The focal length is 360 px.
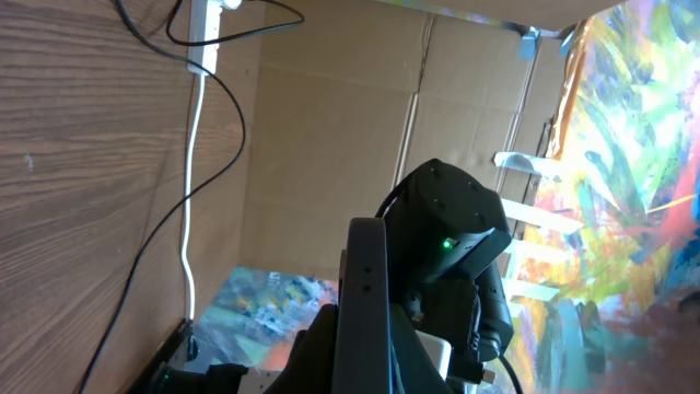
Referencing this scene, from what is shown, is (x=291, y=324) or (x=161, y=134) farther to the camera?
(x=291, y=324)

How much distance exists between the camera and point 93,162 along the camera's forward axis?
13.76 inches

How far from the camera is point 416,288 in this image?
237mm

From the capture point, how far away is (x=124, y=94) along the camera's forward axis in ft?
1.256

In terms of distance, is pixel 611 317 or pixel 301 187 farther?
pixel 611 317

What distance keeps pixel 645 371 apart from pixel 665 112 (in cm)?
89.7

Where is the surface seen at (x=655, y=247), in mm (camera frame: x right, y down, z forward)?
(996, 164, 1148)

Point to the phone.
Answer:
[364,287]

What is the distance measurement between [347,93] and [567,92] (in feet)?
2.082

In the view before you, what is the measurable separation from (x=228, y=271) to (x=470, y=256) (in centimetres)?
84.2

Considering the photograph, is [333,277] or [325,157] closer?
[325,157]

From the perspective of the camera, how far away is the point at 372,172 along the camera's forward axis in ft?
3.400

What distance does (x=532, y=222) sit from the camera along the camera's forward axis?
3.620 feet

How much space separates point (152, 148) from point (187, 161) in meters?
0.117

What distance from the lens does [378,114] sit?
39.37 inches

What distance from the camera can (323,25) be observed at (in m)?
0.944

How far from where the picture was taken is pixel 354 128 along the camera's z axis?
1.004 meters

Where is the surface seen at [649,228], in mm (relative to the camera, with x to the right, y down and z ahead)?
(960, 99, 1131)
